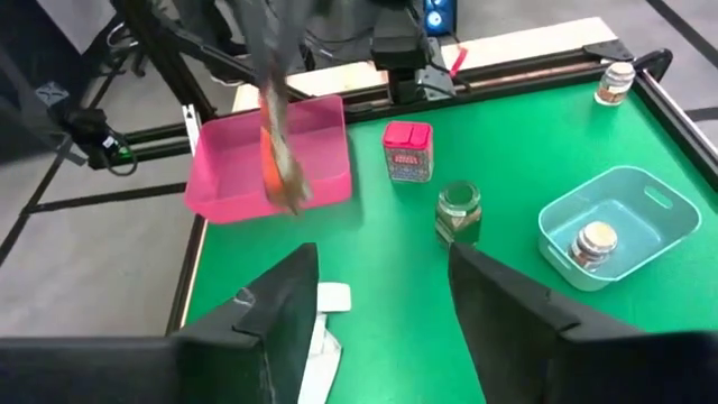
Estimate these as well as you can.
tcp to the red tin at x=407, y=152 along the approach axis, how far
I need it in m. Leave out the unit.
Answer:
0.41
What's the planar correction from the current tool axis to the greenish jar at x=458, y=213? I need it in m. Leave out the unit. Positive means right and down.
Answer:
(0.10, 0.10)
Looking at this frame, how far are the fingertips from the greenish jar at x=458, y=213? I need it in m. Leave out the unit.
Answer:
0.31
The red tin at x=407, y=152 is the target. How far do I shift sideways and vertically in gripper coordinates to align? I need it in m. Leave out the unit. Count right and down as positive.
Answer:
(0.06, 0.06)
